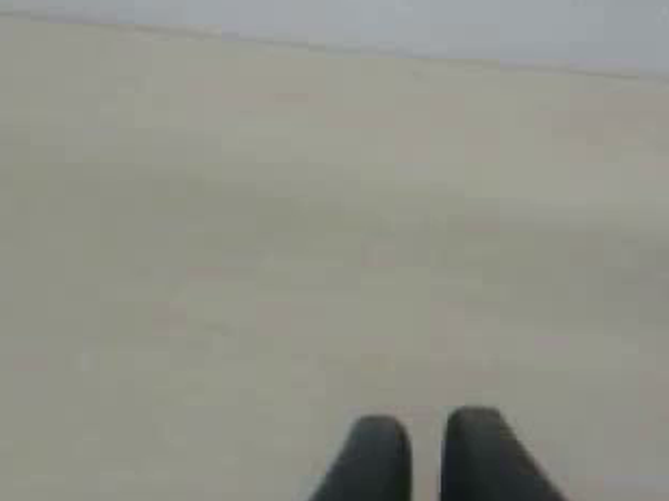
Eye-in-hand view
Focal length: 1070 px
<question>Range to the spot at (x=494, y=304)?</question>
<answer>448 mm.</answer>
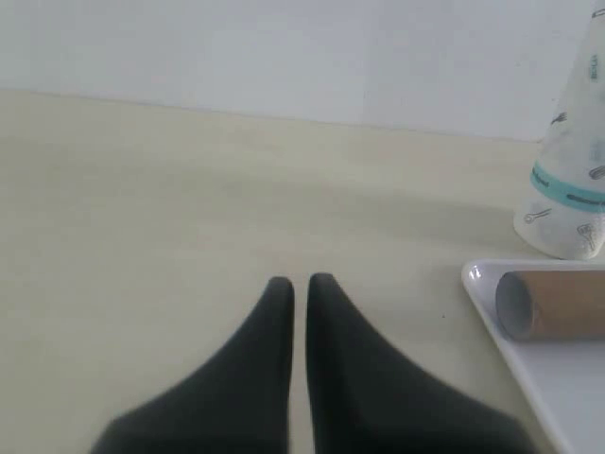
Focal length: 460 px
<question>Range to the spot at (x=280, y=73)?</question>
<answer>642 mm.</answer>
